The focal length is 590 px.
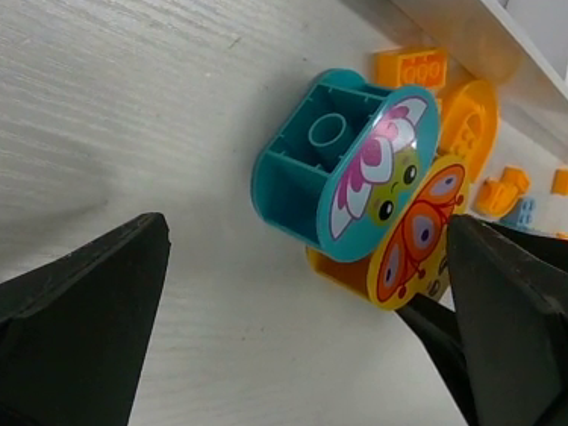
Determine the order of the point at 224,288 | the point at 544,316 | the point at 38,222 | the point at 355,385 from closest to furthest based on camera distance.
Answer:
the point at 544,316 < the point at 38,222 < the point at 224,288 < the point at 355,385

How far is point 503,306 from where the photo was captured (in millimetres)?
103

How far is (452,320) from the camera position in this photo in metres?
0.21

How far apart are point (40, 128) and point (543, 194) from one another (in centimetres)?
30.4

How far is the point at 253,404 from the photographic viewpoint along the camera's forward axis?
8.95 inches

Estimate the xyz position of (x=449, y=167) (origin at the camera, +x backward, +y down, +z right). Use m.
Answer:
(-0.212, -0.017, 0.060)

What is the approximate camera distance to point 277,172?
0.618 ft

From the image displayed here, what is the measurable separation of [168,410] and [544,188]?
10.40 inches

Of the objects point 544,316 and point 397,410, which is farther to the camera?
point 397,410

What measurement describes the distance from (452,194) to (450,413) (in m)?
0.18

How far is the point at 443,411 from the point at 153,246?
255mm

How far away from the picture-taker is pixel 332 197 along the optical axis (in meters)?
0.17

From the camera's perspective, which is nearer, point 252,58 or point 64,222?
point 64,222

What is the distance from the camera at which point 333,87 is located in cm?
19.2

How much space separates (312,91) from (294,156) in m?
0.02

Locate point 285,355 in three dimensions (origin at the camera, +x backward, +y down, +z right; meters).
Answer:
(-0.232, 0.054, 0.001)

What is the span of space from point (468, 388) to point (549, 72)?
0.420ft

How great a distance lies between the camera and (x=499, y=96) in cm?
27.7

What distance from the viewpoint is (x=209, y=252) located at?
19.1 centimetres

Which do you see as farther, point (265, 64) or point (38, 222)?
point (265, 64)

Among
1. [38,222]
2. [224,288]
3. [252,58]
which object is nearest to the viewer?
[38,222]

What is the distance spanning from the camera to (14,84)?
0.14 metres

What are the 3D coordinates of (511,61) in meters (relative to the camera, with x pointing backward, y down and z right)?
(-0.221, -0.059, 0.089)
